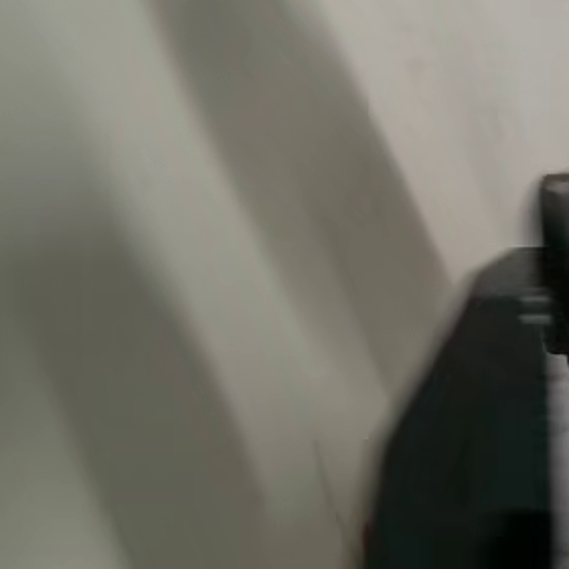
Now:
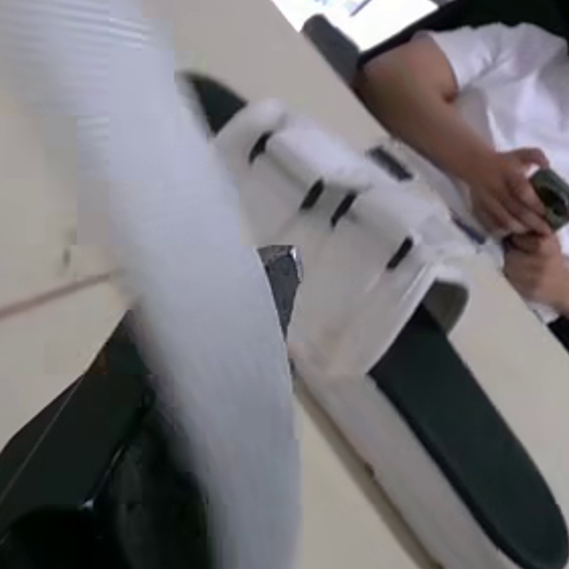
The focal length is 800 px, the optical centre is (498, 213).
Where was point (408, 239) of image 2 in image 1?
out of view
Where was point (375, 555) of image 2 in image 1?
out of view
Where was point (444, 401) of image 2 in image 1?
out of view
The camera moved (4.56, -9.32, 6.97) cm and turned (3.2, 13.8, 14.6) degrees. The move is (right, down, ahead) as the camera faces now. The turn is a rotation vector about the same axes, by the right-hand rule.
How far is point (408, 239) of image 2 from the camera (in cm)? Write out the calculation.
Same point in image 1: out of view, so can't triangulate
Estimated depth ≈ 30.4 cm
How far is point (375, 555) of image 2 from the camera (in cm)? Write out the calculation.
Same point in image 1: out of view, so can't triangulate
Estimated depth ≈ 28.2 cm
